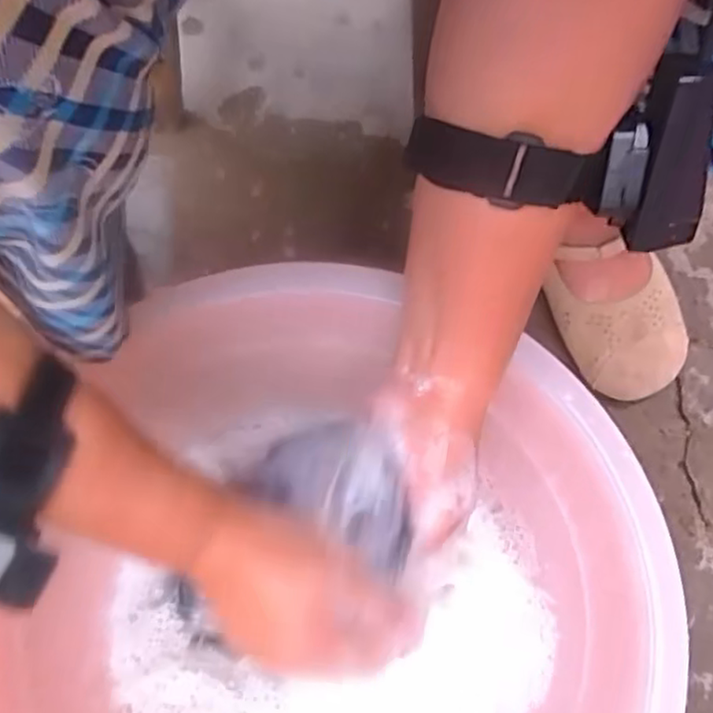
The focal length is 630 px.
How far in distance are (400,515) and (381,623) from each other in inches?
2.17

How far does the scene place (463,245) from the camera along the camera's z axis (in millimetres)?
298

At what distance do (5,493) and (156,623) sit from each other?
0.199m

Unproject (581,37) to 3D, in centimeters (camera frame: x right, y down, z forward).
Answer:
(7.9, -10.9, 25.3)

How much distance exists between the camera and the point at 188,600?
0.420 meters

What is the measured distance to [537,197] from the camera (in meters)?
0.278

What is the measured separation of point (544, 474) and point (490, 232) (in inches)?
6.70

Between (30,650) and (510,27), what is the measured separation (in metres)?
0.398

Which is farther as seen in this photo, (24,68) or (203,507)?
(203,507)

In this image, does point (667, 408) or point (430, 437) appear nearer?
point (430, 437)

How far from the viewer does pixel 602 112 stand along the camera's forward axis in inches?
10.54

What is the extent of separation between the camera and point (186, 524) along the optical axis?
284 millimetres

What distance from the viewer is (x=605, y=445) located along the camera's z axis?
1.179ft

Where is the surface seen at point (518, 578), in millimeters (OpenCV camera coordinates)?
(113, 160, 428)

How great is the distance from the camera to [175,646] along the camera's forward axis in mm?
406

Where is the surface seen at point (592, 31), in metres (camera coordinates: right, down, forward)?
(0.082, -0.110, 0.252)

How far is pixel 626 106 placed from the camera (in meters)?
0.271

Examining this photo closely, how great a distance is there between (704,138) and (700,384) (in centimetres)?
32.8

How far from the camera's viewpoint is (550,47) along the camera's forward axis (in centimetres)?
25.7

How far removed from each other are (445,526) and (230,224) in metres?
0.388

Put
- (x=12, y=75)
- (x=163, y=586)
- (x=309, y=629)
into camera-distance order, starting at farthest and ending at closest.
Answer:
(x=163, y=586), (x=309, y=629), (x=12, y=75)

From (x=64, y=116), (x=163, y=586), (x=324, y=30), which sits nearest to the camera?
(x=64, y=116)

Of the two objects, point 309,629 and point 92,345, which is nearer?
point 309,629
